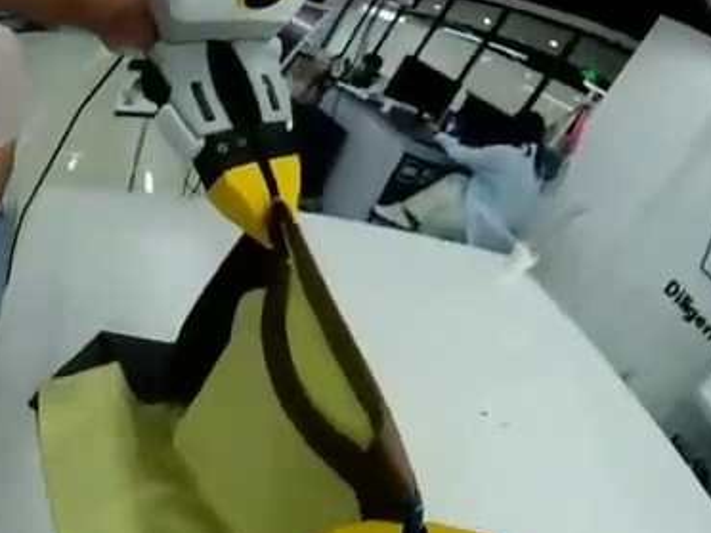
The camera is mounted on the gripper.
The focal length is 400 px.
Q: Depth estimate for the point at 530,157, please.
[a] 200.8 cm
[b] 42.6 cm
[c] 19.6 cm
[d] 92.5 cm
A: [a]
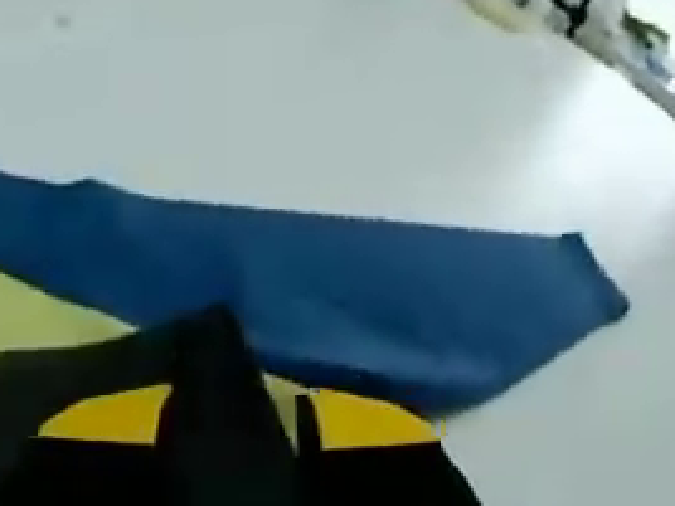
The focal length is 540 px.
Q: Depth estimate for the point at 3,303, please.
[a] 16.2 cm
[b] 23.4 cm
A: [a]
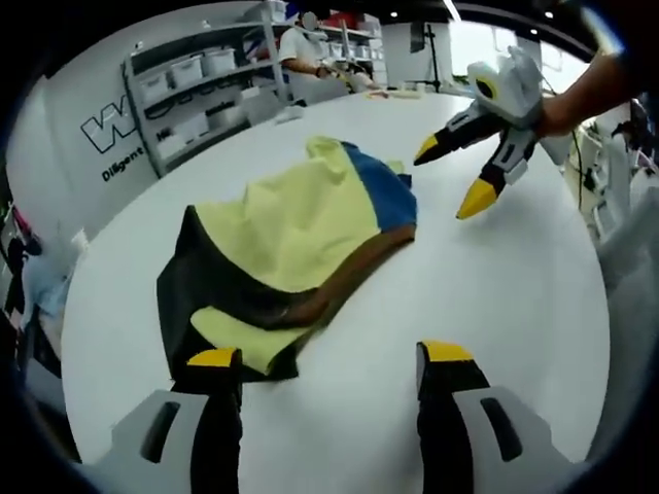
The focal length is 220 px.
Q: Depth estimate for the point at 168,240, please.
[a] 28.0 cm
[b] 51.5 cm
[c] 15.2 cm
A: [a]
